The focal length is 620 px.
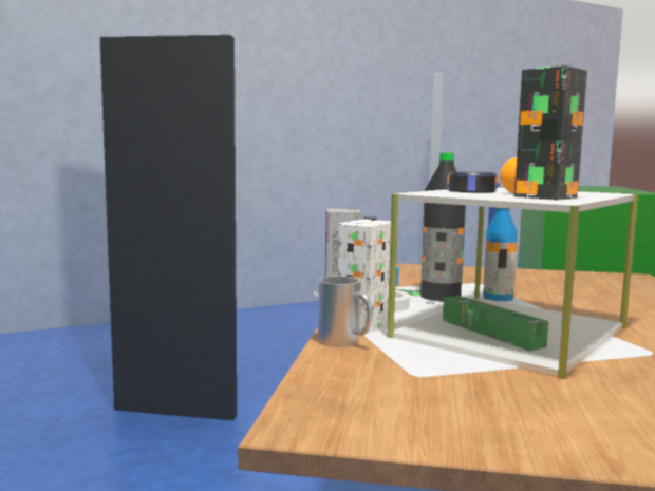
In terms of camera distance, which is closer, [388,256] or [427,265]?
[388,256]

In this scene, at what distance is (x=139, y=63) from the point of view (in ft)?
8.00

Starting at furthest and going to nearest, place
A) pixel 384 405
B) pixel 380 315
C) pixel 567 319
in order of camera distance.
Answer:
pixel 380 315
pixel 567 319
pixel 384 405

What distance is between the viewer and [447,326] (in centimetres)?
107.6

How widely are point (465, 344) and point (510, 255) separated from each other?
0.39 meters

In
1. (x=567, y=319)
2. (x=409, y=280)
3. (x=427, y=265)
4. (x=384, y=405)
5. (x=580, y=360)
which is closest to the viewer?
(x=384, y=405)

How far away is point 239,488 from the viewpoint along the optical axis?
6.817ft

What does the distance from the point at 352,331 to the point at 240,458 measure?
37.2 cm

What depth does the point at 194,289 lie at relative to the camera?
253.6 centimetres

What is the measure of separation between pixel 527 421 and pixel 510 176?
0.44 meters

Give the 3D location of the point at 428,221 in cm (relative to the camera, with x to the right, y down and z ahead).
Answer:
(21.2, -5.1, 129.6)

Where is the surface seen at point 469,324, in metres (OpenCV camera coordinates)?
(0.243, 0.135, 1.055)

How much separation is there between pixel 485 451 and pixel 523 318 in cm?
36.9

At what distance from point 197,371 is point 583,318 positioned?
181.0 cm

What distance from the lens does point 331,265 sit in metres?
1.27

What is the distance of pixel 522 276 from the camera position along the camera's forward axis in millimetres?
1600

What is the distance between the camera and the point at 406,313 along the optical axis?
3.952 ft

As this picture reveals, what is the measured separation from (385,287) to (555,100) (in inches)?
16.48

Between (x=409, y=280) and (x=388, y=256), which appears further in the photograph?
(x=409, y=280)

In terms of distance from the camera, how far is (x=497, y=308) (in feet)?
3.38

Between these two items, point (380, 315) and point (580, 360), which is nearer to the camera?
point (580, 360)

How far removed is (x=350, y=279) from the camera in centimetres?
103.1

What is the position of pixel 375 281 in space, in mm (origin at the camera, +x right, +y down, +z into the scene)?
(83, 62, 1067)
